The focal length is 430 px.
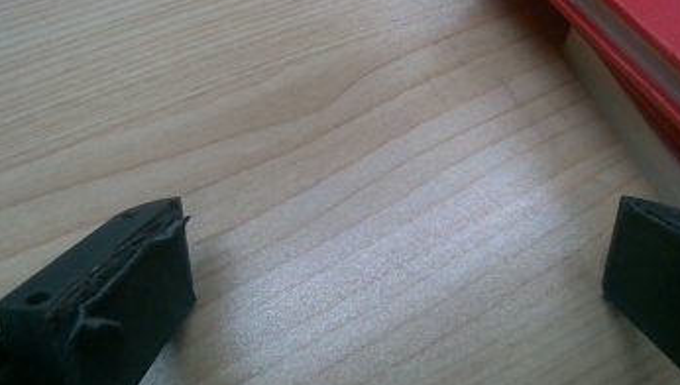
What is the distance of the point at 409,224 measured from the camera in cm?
10.4

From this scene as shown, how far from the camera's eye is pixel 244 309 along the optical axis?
3.82 inches

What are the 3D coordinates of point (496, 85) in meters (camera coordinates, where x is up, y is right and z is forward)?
(0.031, 0.045, 0.121)

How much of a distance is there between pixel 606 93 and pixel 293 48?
90mm

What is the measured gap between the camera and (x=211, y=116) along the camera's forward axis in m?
0.12

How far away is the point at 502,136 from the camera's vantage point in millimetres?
114

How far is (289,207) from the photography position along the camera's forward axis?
10.7cm

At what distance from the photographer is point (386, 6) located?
136 mm

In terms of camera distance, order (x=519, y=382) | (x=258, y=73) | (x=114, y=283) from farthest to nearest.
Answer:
(x=258, y=73), (x=519, y=382), (x=114, y=283)

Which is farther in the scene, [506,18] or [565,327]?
[506,18]

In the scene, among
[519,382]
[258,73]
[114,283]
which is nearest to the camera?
[114,283]

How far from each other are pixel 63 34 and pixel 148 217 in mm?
96

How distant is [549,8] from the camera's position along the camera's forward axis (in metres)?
0.13

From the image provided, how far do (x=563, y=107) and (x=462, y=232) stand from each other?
4.9cm

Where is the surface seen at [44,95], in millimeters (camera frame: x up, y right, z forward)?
(28, -86, 125)

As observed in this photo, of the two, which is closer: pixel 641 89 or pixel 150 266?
pixel 150 266

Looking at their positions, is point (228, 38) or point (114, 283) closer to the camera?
point (114, 283)

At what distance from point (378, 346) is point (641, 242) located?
0.180 feet

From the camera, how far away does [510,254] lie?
0.10m

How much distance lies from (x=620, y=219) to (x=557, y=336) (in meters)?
0.03

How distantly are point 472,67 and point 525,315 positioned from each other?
0.233ft

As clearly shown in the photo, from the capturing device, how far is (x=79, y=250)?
67 millimetres

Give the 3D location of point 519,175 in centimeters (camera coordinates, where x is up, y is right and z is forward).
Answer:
(0.4, 4.6, 10.8)
